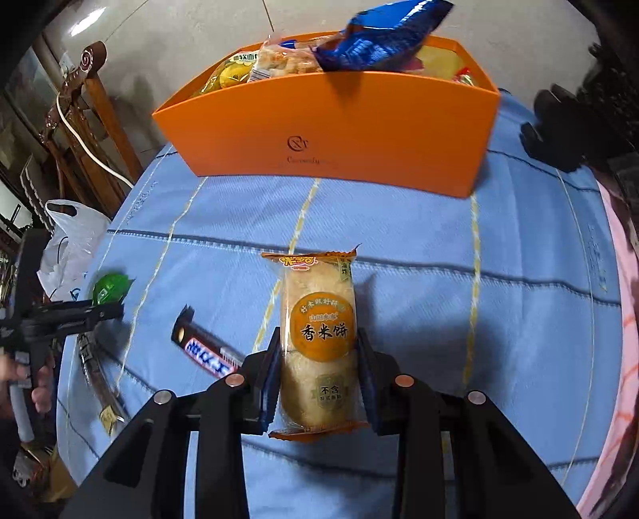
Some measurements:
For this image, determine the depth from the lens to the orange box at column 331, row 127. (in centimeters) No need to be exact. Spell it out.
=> eighteen centimetres
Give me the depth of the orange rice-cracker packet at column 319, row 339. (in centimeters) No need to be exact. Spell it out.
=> ten centimetres
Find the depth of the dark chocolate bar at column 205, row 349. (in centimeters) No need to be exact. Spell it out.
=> eighteen centimetres
